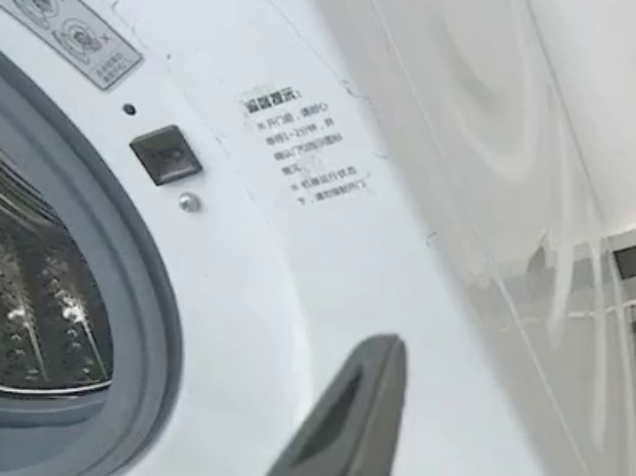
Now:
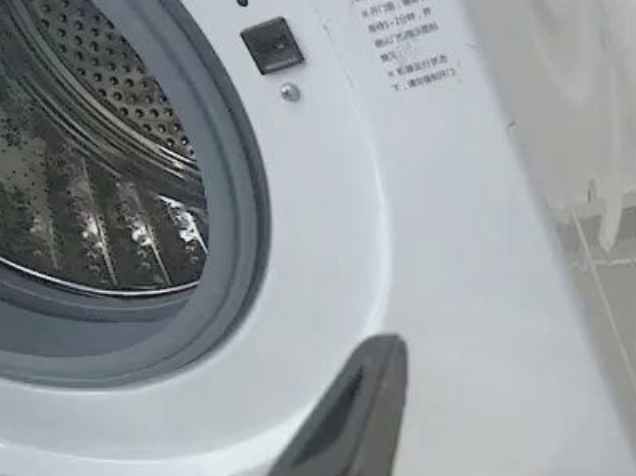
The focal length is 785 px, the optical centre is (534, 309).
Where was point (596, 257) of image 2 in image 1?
[540, 350]
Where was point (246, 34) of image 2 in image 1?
[137, 143]
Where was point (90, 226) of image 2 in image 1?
[16, 307]
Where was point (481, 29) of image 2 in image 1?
[392, 137]
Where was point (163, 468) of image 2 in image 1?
out of view
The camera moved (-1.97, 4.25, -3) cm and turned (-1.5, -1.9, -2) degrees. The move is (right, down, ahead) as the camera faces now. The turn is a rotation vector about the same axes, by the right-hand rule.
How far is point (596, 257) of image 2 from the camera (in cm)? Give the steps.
In image 1: (540, 350)
Lens distortion: small
Without the rotation = (540, 350) rotated by (1.5, 1.9, 2) degrees = (565, 330)
Parallax in y = 330 - 257 = 73 px
Pixels from centre = 330 - 309 = 21 px
Depth = (focal length * move down - pixels from centre * move ahead) / parallax = (785 * 4.25 - 21 * (-3)) / 73 = (3336.25 - (-63)) / 73 = 3399.25 / 73 = 46.6 cm
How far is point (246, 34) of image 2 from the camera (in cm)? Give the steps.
In image 1: (137, 143)
Lens distortion: small
Without the rotation = (137, 143) rotated by (1.5, 1.9, 2) degrees = (173, 111)
Parallax in y = 111 - 34 = 77 px
Pixels from centre = 111 - 309 = -198 px
Depth = (focal length * move down - pixels from centre * move ahead) / parallax = (785 * 4.25 - (-198) * (-3)) / 77 = (3336.25 - 594) / 77 = 2742.25 / 77 = 35.6 cm
